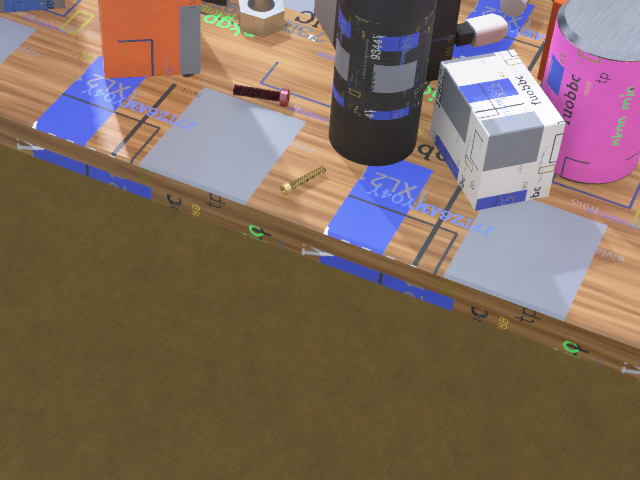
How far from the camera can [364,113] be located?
92.6cm

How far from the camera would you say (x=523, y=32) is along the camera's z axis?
1.07 meters

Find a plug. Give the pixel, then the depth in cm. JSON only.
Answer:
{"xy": [481, 31], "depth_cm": 104.6}

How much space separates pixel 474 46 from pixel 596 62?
0.593 feet

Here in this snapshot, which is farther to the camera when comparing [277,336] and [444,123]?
[277,336]

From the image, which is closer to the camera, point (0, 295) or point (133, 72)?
point (133, 72)

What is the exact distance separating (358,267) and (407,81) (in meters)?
0.12

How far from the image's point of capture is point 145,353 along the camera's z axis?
188.9 centimetres

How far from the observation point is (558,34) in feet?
2.96

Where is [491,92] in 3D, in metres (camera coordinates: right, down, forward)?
(0.109, -0.094, 0.916)

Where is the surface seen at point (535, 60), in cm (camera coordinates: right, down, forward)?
(15.7, -13.1, 105.1)

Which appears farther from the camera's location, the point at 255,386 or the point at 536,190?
the point at 255,386

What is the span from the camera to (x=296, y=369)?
188.6 centimetres

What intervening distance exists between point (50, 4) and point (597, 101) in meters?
0.41

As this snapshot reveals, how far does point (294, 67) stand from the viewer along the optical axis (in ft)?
3.37

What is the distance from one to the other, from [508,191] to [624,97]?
94 millimetres

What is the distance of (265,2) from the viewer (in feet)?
3.48

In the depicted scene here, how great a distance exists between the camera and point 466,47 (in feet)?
3.47
